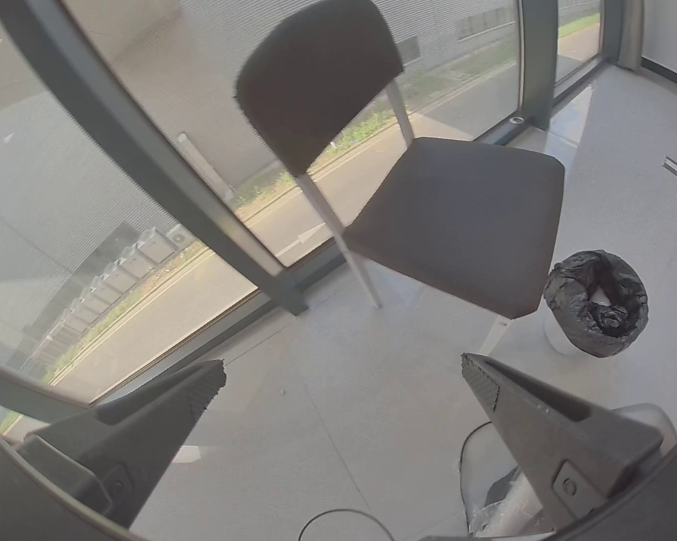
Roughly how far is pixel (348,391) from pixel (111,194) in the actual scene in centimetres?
88.0 cm
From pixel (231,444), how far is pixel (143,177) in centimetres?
86.4 cm
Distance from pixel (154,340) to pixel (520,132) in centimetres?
194.7 cm
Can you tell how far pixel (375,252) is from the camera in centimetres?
47.2 cm
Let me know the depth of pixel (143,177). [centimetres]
39.9 cm
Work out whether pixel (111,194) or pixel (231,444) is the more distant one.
Pixel (231,444)
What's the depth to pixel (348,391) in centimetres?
76.8 cm
